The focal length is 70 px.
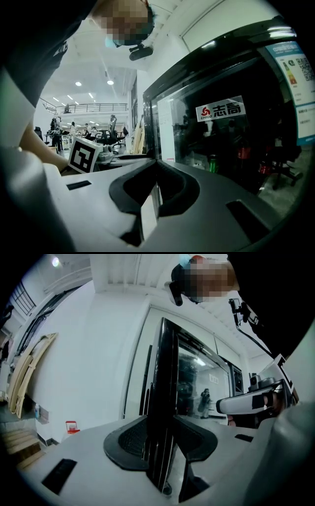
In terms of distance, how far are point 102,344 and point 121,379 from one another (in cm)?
46.6

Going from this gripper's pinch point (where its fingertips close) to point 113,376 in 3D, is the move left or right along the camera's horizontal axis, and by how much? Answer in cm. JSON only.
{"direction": "left", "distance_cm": 44.0}

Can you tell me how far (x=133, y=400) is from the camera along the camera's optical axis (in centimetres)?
79.6

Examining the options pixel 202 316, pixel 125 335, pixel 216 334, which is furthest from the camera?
pixel 216 334

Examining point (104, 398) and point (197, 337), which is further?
point (197, 337)

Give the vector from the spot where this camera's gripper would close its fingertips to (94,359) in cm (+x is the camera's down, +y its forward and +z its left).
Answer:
(-25.7, 50.2, 66.9)

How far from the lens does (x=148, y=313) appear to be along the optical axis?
1.12 m

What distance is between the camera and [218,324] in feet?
4.31

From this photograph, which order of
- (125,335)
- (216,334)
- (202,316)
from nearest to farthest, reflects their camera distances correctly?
(125,335), (202,316), (216,334)

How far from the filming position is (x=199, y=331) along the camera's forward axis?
55.68 inches

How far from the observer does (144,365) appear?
918mm

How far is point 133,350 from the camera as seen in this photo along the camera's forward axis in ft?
2.71

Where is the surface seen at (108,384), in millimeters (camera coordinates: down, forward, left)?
(51, 619, 468)

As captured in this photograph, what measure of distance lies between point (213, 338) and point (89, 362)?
2.56 m

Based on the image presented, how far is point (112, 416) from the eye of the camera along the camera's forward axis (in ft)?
1.91

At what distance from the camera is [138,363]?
2.948 ft

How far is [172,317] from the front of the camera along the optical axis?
1.26 meters

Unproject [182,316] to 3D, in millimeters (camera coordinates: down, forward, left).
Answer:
(-1397, 1324, -542)

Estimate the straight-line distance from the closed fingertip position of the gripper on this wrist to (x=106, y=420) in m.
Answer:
0.74

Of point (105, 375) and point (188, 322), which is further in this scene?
point (188, 322)

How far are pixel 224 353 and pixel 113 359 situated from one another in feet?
8.24

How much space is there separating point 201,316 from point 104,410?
237.9 centimetres

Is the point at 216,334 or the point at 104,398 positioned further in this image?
the point at 216,334

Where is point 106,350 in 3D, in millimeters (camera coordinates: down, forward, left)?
(-308, 662, 548)

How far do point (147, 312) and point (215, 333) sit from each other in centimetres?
182.7

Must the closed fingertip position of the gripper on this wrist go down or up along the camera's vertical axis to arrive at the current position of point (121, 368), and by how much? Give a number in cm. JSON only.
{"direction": "up", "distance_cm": 15.9}

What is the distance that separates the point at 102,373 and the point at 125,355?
0.29m
